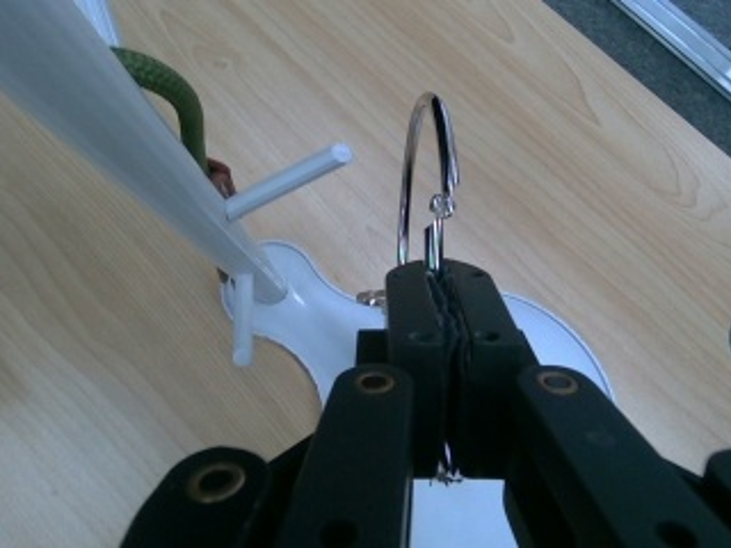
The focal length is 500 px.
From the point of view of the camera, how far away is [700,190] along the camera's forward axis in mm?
315

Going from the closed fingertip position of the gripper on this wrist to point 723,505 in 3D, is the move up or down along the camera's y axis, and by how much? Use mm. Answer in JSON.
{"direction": "down", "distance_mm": 19}

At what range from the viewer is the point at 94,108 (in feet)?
0.33

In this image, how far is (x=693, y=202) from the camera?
0.31m

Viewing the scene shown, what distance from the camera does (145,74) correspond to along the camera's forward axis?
0.12 m

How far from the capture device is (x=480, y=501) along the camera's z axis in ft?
0.88

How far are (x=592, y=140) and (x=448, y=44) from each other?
0.12 meters

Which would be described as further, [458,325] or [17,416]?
[17,416]

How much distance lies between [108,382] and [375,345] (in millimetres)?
263

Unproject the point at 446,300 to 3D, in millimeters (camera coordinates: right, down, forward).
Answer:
(18, 6, 108)

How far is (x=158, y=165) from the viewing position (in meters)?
0.12

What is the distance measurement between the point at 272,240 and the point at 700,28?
3.977 ft

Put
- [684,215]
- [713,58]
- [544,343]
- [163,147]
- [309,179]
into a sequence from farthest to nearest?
1. [713,58]
2. [684,215]
3. [544,343]
4. [309,179]
5. [163,147]

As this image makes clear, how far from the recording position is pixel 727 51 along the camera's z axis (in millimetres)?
1038

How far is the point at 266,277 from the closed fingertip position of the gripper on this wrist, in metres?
0.14

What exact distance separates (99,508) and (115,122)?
263 millimetres

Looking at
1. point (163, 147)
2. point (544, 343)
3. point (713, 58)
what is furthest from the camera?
point (713, 58)

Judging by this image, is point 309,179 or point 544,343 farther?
point 544,343

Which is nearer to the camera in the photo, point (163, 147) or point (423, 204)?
point (163, 147)

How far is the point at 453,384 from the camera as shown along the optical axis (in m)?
0.09

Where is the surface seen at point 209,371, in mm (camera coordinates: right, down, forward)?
(-93, 58, 301)

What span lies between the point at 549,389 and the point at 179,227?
12.7 cm

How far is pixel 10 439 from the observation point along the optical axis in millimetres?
296

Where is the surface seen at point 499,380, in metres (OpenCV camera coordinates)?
(0.022, 0.017, 0.080)

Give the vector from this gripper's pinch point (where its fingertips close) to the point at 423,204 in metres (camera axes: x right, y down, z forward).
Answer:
(0.023, -0.051, 0.208)

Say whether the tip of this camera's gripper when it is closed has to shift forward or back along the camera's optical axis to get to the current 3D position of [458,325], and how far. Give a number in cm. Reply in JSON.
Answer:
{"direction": "back", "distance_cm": 1.9}

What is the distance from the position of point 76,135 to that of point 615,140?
0.32 meters
